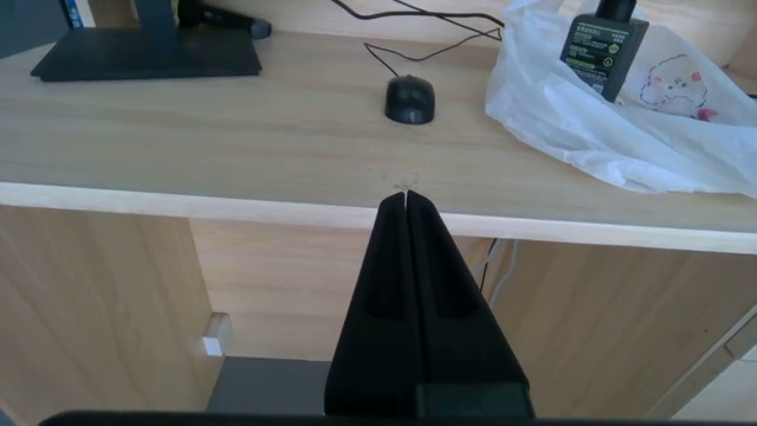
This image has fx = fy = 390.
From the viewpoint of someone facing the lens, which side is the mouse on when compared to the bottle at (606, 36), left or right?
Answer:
Right
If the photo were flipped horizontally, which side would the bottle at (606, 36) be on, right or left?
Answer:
Left
